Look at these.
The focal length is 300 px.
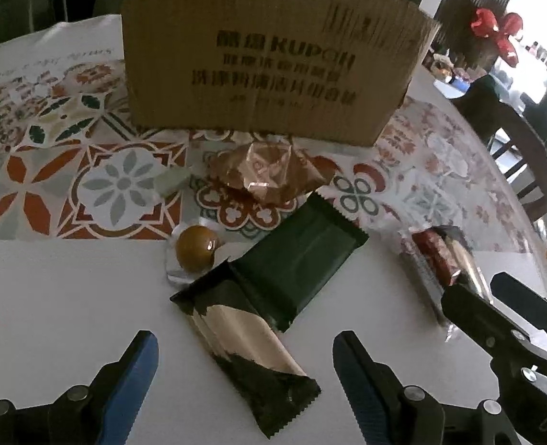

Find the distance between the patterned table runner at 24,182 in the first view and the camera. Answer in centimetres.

17.6 cm, roughly.

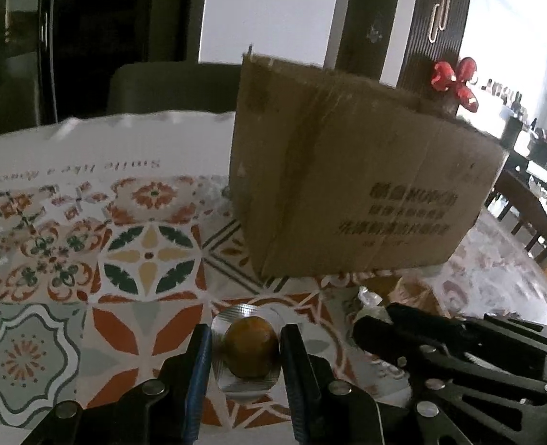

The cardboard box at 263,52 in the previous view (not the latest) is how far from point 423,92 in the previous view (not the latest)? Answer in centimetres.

Roughly 41.5 cm in a straight line.

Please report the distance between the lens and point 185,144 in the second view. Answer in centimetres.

Roughly 43.1 cm from the viewpoint.

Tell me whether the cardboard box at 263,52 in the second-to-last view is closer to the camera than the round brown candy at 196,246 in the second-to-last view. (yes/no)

no

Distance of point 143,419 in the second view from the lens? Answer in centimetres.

Depth: 5.7 cm.

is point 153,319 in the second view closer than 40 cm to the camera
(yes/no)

yes

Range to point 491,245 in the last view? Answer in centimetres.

Point 491,245 in the last view sits about 37.4 cm away.

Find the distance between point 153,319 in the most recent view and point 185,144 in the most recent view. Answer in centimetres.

About 31.7 cm, straight-line.

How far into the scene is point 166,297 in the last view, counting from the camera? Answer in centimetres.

19.9 cm.

